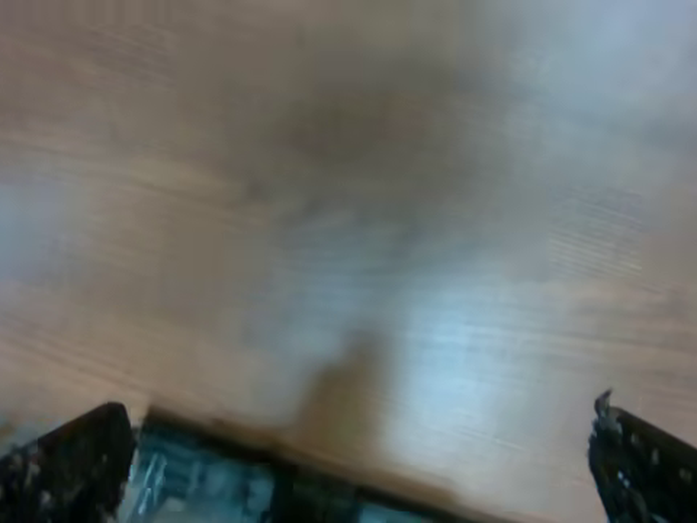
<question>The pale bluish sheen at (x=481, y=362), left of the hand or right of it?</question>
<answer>right</answer>
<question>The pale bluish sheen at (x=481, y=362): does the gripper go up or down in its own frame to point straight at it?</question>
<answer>down</answer>
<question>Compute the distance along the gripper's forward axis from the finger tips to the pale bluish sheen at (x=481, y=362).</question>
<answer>around 17.4 cm</answer>
